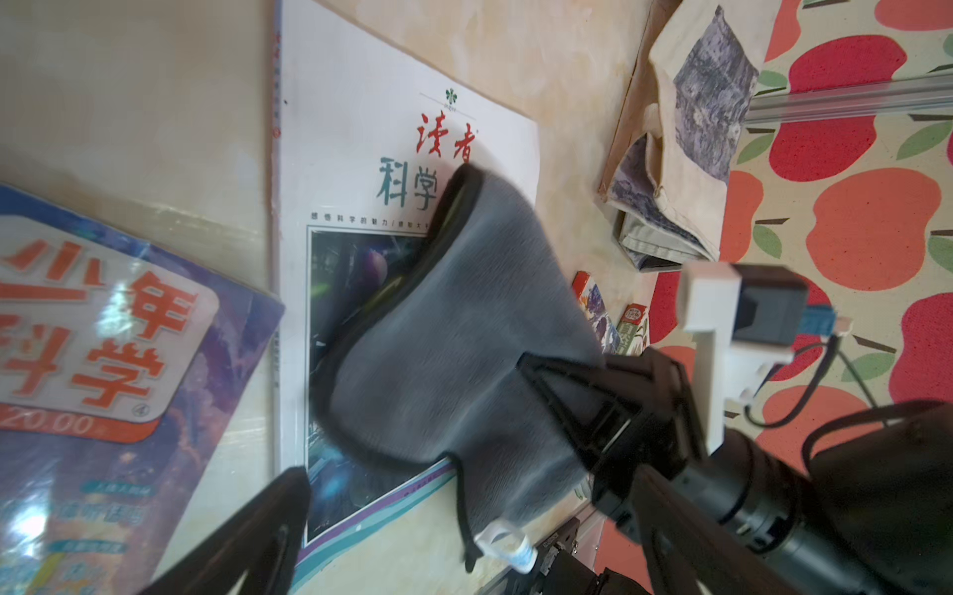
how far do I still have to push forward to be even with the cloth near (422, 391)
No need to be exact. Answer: approximately 0.09 m
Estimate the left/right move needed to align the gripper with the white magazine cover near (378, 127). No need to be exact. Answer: 0.05 m to the left
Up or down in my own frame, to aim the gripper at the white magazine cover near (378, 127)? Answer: up
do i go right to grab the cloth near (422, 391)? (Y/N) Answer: N
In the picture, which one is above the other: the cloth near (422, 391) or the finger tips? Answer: the cloth near (422, 391)
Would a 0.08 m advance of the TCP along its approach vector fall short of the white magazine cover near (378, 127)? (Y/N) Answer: Y
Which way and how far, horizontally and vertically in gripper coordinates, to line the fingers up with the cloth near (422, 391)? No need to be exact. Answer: 0.03 m to the left and 0.05 m down
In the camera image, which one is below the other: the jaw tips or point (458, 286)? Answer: the jaw tips
